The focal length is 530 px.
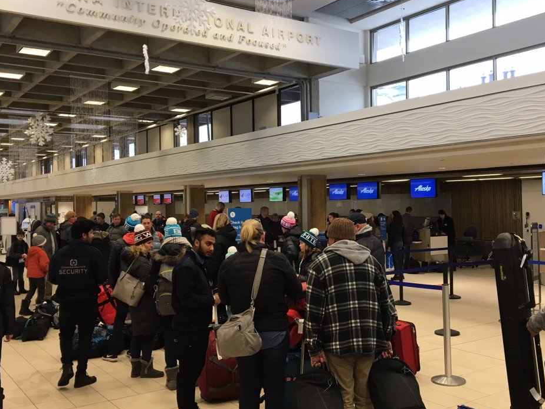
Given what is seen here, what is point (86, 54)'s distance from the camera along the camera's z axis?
42.3 feet

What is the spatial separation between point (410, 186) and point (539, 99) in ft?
36.3

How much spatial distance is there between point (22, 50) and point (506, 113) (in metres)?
10.5

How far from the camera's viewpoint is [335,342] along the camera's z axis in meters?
3.18

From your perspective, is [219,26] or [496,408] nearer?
[496,408]

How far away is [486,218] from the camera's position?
18.6m

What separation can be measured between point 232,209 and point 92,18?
4874 millimetres

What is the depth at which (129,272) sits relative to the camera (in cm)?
573

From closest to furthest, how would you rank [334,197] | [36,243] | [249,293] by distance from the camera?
1. [249,293]
2. [36,243]
3. [334,197]

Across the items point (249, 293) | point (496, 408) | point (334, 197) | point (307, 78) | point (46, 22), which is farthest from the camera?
point (334, 197)

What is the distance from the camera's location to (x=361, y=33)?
16901mm

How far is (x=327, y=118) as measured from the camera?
39.5 feet

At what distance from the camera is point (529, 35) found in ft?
40.9

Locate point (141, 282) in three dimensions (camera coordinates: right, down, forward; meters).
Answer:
(-1.37, 0.82, 5.62)

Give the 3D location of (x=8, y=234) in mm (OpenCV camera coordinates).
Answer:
(-7821, 873, 16066)

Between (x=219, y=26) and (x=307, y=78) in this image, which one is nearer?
(x=219, y=26)

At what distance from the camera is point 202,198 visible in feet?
67.7

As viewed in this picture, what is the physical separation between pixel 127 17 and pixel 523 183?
530 inches

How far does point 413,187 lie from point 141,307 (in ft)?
39.5

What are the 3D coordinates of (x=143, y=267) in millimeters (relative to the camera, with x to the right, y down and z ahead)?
(-1369, 671, 5700)

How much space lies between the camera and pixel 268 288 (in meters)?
3.69

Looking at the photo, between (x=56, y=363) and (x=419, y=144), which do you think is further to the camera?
(x=419, y=144)

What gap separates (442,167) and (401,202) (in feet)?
21.4
